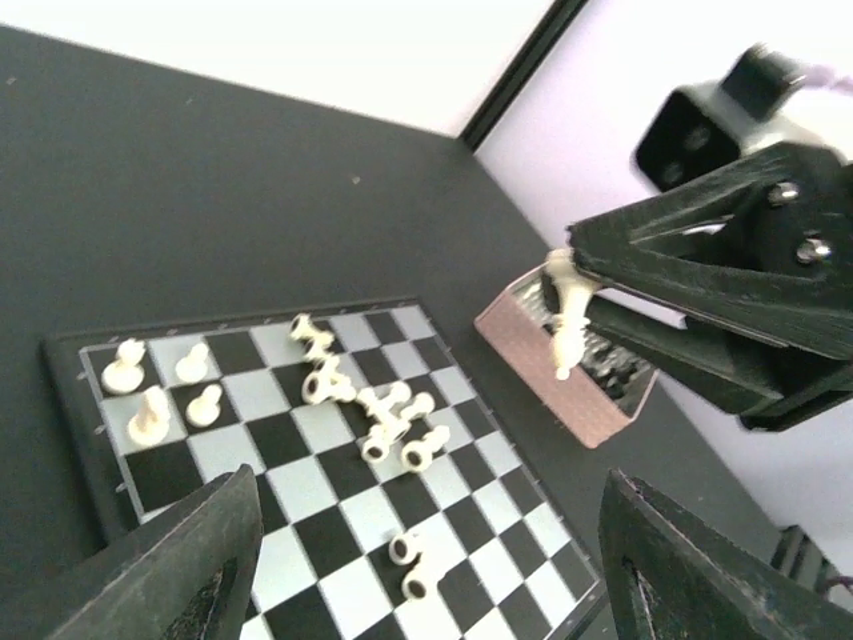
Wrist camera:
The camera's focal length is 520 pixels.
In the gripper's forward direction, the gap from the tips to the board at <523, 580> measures 6.2 inches.
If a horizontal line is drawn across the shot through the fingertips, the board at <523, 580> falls below it.
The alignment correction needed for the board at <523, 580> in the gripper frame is 2.3 inches to the right and 8.7 inches down.
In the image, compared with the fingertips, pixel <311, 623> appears lower.
